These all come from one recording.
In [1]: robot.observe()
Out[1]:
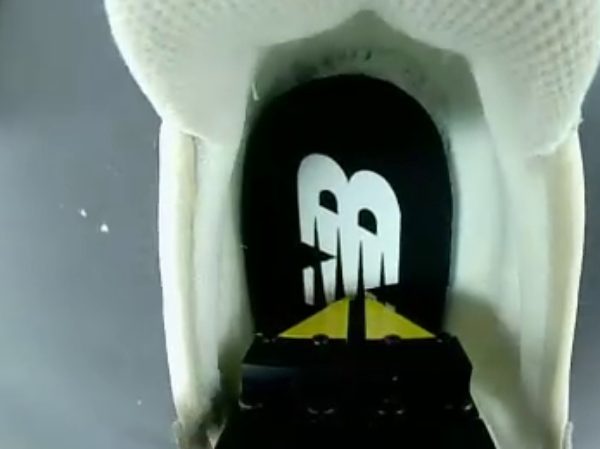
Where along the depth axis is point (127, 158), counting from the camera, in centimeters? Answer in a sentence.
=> The range from the camera to point (127, 158) is 14.6 cm.
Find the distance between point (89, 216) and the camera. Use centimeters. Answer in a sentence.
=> The camera is separated from point (89, 216) by 15.6 cm.
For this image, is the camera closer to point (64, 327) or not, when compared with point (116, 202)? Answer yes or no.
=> no
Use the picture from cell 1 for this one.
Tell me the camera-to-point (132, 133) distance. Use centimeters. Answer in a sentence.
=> Point (132, 133) appears at a camera distance of 14.4 cm.
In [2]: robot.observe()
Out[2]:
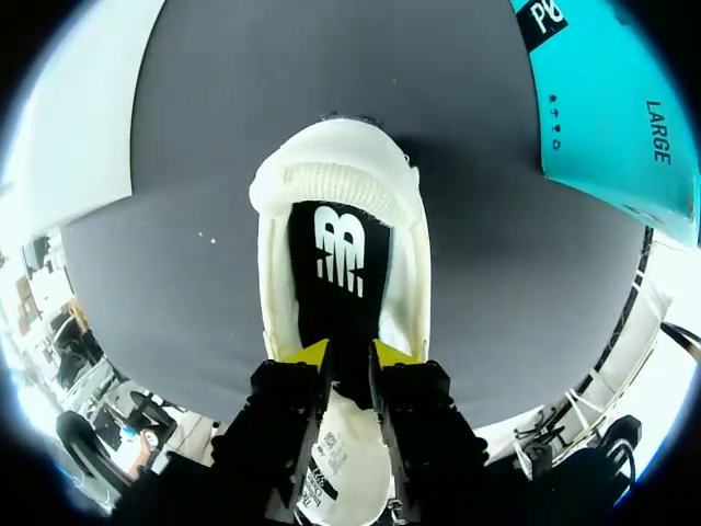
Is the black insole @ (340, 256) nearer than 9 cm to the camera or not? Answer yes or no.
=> no
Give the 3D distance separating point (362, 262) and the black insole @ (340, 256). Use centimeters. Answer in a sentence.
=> Measured point to point, point (362, 262) and the black insole @ (340, 256) are 1.3 cm apart.
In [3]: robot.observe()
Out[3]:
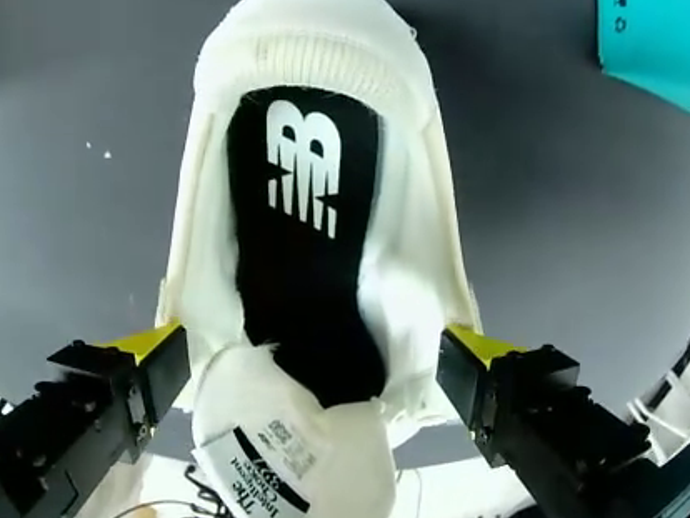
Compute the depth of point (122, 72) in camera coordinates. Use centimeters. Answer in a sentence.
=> The camera is separated from point (122, 72) by 13.7 cm.
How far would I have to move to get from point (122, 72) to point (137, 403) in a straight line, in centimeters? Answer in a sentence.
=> The straight-line distance between point (122, 72) and point (137, 403) is 16.0 cm.
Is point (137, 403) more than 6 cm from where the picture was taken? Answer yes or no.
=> yes
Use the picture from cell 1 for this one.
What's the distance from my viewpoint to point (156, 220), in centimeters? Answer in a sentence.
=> From the lens, point (156, 220) is about 14.9 cm away.
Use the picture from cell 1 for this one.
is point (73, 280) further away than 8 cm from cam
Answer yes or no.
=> yes
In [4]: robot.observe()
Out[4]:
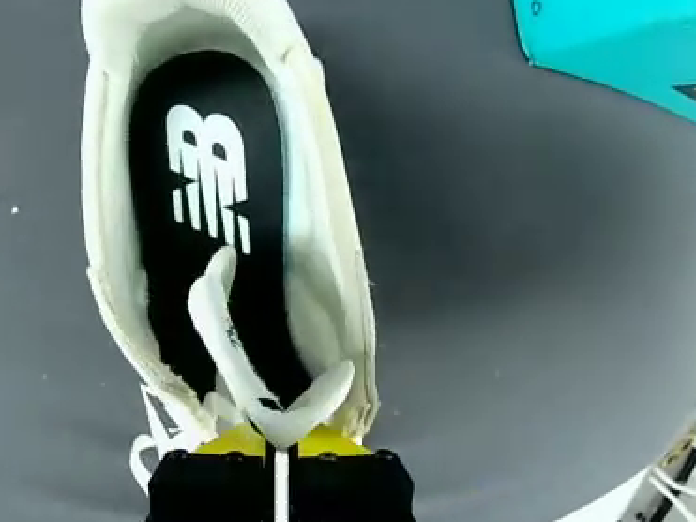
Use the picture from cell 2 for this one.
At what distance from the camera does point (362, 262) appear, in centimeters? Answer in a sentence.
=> Point (362, 262) lies at roughly 13.5 cm from the camera.
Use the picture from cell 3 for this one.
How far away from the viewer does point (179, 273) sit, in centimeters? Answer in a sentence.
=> The distance between the lens and point (179, 273) is 10.1 cm.
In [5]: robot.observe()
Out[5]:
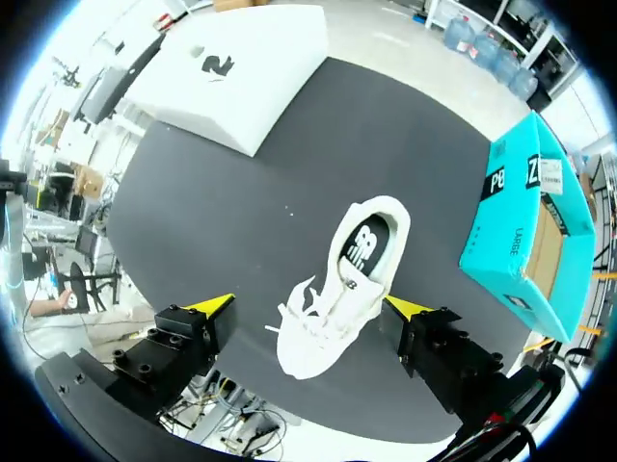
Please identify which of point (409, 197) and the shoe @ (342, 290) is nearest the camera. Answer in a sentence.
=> Between point (409, 197) and the shoe @ (342, 290), the lens is nearest to the shoe @ (342, 290).
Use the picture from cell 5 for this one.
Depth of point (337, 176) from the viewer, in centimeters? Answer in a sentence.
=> From the lens, point (337, 176) is about 31.6 cm away.
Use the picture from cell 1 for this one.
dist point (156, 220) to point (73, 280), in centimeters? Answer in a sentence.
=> Measured point to point, point (156, 220) and point (73, 280) are 6.9 cm apart.
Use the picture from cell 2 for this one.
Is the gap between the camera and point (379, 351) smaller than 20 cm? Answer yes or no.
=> yes
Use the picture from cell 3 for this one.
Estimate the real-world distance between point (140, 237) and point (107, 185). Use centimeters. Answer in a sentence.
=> The estimated distance from point (107, 185) to point (140, 237) is 3.7 cm.
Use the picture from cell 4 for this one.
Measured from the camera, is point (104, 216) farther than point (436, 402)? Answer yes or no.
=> no
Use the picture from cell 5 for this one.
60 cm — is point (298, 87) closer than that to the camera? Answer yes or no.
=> yes
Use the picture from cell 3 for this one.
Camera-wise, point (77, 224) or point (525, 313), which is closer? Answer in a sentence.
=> From the camera's viewpoint, the closer of point (77, 224) and point (525, 313) is point (77, 224).
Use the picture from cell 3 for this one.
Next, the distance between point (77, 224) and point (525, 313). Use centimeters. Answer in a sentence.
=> The estimated distance from point (525, 313) to point (77, 224) is 31.6 cm.
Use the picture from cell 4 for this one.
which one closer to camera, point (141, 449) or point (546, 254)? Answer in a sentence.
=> In the depth comparison of point (141, 449) and point (546, 254), the closer one is point (141, 449).
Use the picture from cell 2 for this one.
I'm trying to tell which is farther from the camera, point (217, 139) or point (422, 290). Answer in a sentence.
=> Out of point (217, 139) and point (422, 290), the one further from the camera is point (217, 139).
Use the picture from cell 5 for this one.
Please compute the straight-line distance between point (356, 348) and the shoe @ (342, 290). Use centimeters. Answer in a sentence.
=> Between point (356, 348) and the shoe @ (342, 290), the distance is 16.3 cm.
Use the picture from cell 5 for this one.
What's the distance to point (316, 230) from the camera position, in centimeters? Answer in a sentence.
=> The distance between the lens and point (316, 230) is 31.2 cm.
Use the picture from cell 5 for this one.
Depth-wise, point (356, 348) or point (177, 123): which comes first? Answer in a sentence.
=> Of the two, point (356, 348) and point (177, 123), the one nearest the camera is point (356, 348).
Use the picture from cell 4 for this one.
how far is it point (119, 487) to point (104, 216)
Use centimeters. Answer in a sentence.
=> From point (119, 487) to point (104, 216) it is 20.6 cm.
